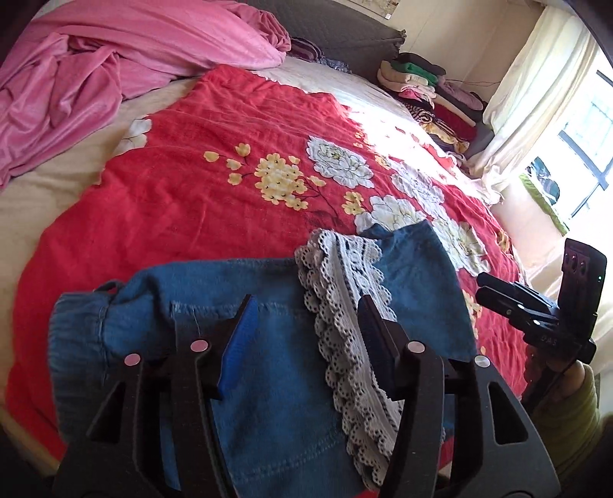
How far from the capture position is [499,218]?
1.400m

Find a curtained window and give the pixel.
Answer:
(575, 134)

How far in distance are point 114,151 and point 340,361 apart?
0.306 metres

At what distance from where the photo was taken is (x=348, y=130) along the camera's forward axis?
46.5 centimetres

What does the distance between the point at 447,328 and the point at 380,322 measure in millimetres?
171

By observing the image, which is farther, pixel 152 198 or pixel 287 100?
pixel 287 100

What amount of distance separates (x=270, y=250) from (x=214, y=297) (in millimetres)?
83

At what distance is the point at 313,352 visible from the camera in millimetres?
142

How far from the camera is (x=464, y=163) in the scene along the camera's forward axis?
147.7cm

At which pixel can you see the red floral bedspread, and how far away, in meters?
[191,191], 0.208 meters

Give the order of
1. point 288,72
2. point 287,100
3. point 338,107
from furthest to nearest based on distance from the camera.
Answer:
1. point 288,72
2. point 338,107
3. point 287,100

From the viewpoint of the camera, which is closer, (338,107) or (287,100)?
(287,100)

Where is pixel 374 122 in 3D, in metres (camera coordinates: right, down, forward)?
(0.192, -0.343, 0.584)

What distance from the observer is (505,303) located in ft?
0.506

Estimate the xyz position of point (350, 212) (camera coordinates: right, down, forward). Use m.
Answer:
(0.052, -0.037, 0.272)

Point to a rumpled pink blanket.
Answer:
(134, 57)

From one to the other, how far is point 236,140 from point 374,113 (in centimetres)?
59.9

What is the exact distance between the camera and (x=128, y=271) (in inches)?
5.33

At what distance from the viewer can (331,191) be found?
283 mm

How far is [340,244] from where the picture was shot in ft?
0.574
